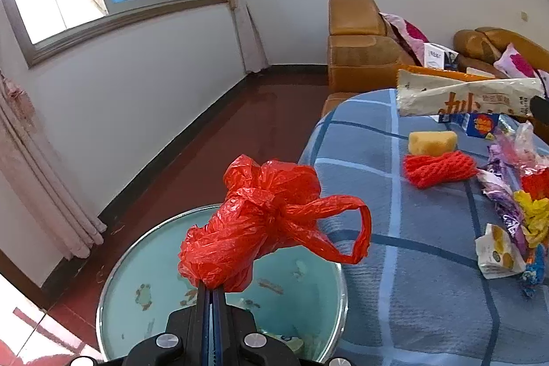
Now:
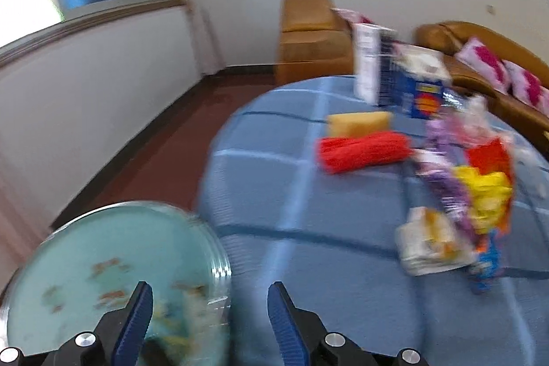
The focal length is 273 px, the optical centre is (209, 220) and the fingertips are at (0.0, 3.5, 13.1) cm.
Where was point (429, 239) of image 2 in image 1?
[495, 250]
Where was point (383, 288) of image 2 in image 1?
[465, 288]
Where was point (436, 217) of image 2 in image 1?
[501, 233]
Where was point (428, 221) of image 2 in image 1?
[495, 236]
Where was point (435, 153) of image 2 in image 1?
[494, 174]
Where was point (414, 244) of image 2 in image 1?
[485, 254]
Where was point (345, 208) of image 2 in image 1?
[431, 220]
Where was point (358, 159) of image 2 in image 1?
[437, 177]
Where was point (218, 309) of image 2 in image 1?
[339, 306]
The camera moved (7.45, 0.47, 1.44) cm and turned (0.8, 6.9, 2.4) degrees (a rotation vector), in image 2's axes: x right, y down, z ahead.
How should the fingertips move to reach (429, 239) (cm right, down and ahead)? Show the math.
In image 1: (495, 250)
Lens distortion: too large to triangulate
Depth ≈ 14.5 cm
Right of the camera ≈ 15.5 cm
Down from the camera ≈ 1.3 cm
From the fingertips = (right, down, depth) − fingertips = (15.5, 1.3, 14.5) − (0.0, 3.5, 13.1) = (15.5, -2.2, 1.4) cm
Is that point where the fingertips would close? no
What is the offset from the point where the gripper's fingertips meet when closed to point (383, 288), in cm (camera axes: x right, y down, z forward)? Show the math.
In image 1: (465, 288)
Lens distortion: too large to triangulate
Depth ≈ 14.7 cm
Right of the camera ≈ 11.3 cm
Down from the camera ≈ 4.4 cm
From the fingertips = (right, down, depth) − fingertips = (11.3, 4.4, 14.7) − (0.0, 3.5, 13.1) = (11.3, 0.9, 1.6) cm
Is that point where the fingertips would close? no
